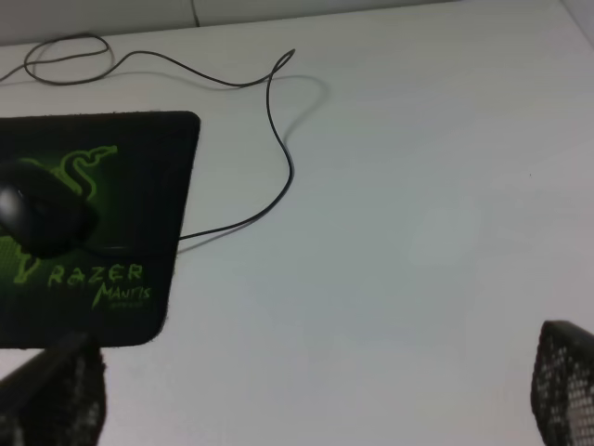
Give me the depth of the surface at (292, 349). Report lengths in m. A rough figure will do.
0.39 m.
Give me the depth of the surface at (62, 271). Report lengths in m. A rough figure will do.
0.44 m.
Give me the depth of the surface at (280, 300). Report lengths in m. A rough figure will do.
0.42 m.
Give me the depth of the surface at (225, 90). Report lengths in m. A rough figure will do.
0.57 m.
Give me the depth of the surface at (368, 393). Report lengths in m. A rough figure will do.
0.37 m.
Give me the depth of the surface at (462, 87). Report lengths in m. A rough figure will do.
0.55 m.
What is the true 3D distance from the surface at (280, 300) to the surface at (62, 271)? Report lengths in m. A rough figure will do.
0.18 m.
